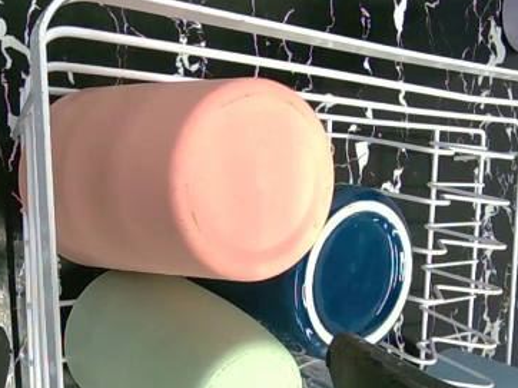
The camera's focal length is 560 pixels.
If the camera were pointing due north, would the blue cup at 349,285 be east or west of the pink cup at 202,178?

east

If the camera rolled a half turn around its lens axis, which side of the image would the blue cup at 349,285 be on, right or left?

left

If a sensor reports each object's distance from the lens in meters, which reading would be lower, the pink cup at 202,178 or the blue cup at 349,285?

the pink cup

Does the pink cup at 202,178 fall short of being as close to the camera as the blue cup at 349,285?

no

A scanner reads this picture one horizontal line at a time, beginning with the bottom line. Which of the pink cup at 202,178 or the blue cup at 349,285 does it reach first?

the blue cup

Reading the photo as a north-up map, which of the pink cup at 202,178 or the blue cup at 349,285 would you reach first when walking in from its southern edge?

the blue cup

